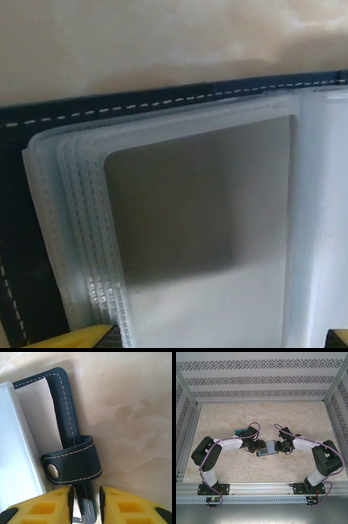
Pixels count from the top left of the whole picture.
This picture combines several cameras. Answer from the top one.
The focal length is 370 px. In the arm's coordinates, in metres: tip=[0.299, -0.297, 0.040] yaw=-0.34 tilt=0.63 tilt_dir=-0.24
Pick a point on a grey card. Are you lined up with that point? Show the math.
Grey card: at (199, 264)
Spot straight below the gripper: (197, 318)
Gap right in the picture ≈ 0.001 m
Gap up in the picture ≈ 0.017 m
Picture right, in the arm's axes = (cos(yaw), sin(yaw)) = (cos(-0.34), sin(-0.34)) = (0.943, -0.333)
Picture up, in the arm's axes = (-sin(yaw), cos(yaw)) = (0.333, 0.943)
Move = gap right × picture right + gap up × picture up = 0.001 × (0.943, -0.333) + 0.017 × (0.333, 0.943) = (0.007, 0.016) m
Target = tip + move = (0.299, -0.297) + (0.007, 0.016) = (0.306, -0.281) m
Distance to move = √(0.007² + 0.016²) = 0.017 m
Lined up (within 0.02 m)? 0.017 < 0.02, so yes
